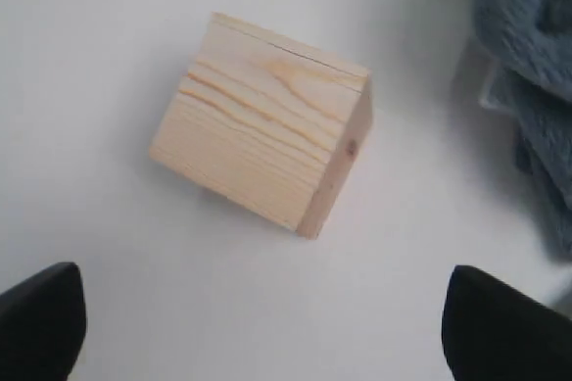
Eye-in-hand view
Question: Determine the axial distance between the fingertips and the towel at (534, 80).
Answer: It's 96 millimeters.

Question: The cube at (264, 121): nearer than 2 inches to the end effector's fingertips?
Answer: Nope

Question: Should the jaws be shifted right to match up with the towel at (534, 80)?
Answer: Yep

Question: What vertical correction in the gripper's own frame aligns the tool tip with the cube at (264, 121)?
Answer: Move 28 millimeters up.

